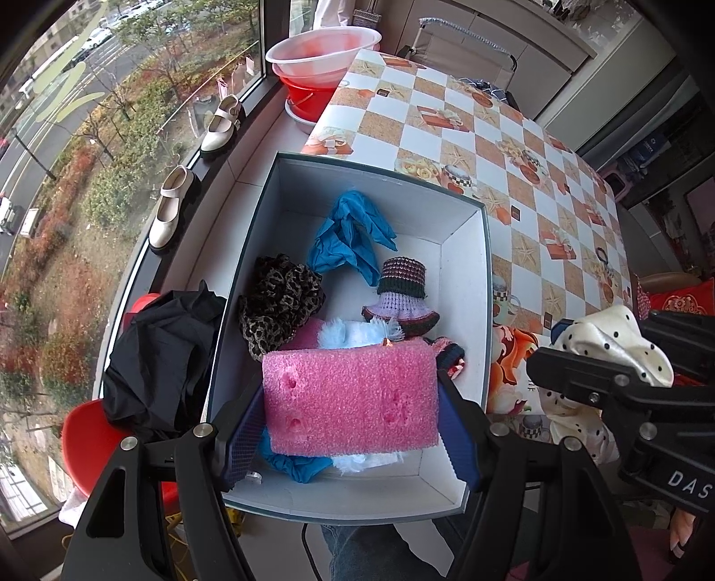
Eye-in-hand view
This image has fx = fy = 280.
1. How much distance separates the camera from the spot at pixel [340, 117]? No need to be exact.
35 centimeters
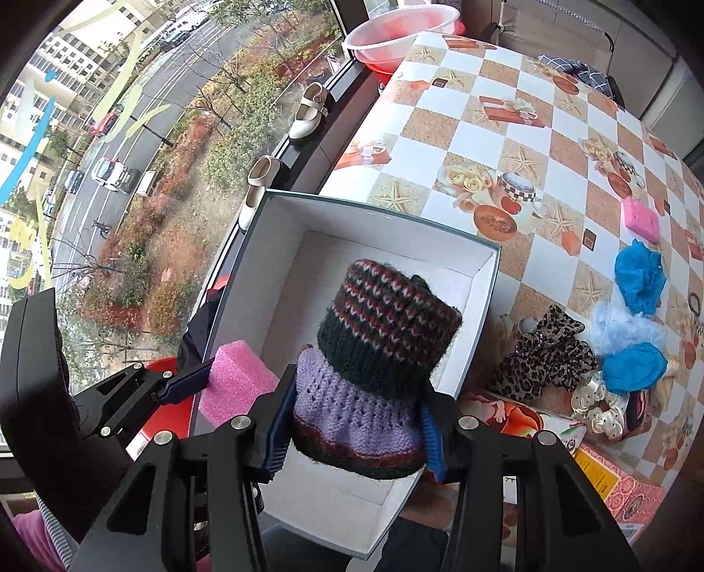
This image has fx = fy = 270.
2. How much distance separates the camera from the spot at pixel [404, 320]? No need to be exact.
8 centimeters
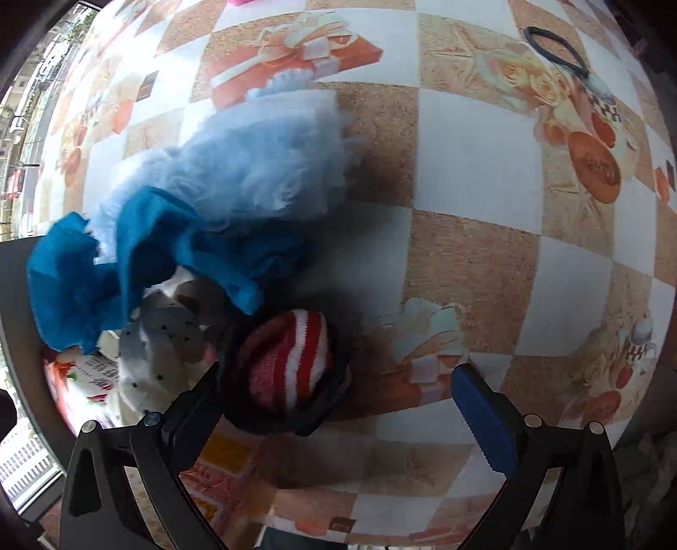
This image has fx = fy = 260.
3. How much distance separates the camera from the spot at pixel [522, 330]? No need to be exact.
11 centimeters
